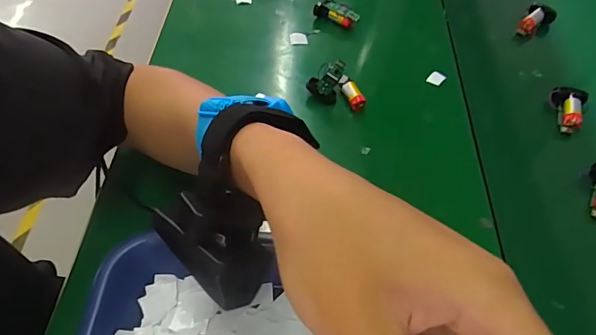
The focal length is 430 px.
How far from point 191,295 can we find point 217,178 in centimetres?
14.4

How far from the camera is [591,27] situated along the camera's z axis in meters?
0.761

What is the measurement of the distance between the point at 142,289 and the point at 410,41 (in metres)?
0.391

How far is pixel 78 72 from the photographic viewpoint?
0.282 meters

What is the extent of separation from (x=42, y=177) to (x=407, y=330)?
246 mm

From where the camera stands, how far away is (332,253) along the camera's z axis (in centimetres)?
14.6

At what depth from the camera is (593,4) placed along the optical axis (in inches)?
29.11

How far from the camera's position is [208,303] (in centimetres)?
31.5

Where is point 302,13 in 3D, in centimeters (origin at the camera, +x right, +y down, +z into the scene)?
(0.5, -19.1, 52.3)

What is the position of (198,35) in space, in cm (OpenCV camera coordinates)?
(-11.7, -15.7, 50.8)

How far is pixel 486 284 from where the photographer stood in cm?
12.7

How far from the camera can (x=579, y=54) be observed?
79.2cm

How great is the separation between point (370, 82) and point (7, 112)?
352 millimetres

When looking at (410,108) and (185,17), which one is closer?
(410,108)

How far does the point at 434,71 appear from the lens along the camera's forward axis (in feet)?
1.537

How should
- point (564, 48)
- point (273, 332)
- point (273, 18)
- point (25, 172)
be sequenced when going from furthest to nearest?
1. point (564, 48)
2. point (273, 18)
3. point (273, 332)
4. point (25, 172)

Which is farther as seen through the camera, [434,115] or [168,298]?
[434,115]

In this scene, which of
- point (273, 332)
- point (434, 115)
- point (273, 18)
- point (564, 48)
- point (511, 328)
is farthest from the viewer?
point (564, 48)

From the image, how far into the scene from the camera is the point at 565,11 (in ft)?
2.509

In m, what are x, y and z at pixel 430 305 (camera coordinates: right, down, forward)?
(0.041, 0.043, 0.134)

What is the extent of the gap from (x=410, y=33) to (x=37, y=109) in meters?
0.410
